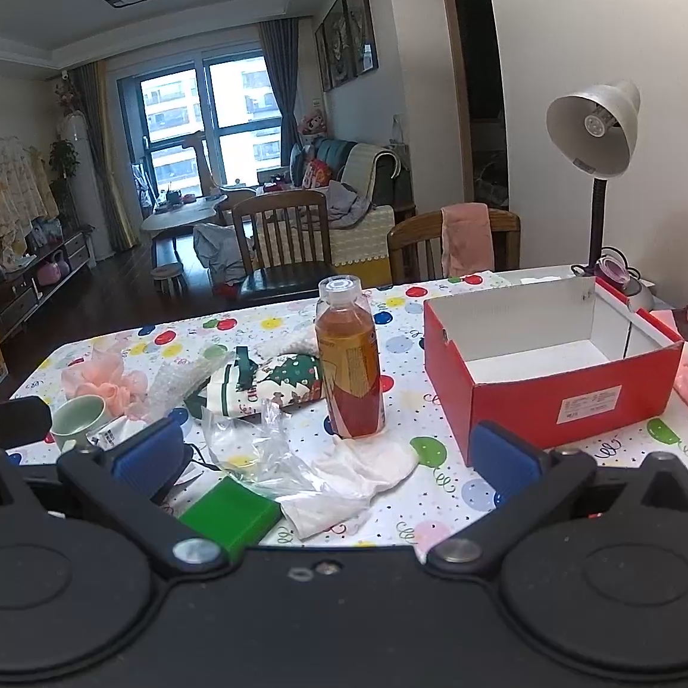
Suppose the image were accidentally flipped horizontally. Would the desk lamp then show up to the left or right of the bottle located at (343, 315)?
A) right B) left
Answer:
B)
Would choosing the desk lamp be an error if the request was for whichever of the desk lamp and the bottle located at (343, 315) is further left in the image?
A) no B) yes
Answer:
B)
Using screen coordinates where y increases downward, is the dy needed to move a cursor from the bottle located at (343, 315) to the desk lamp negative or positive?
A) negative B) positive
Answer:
A)
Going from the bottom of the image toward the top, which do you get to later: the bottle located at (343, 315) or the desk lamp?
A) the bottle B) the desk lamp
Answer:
B)
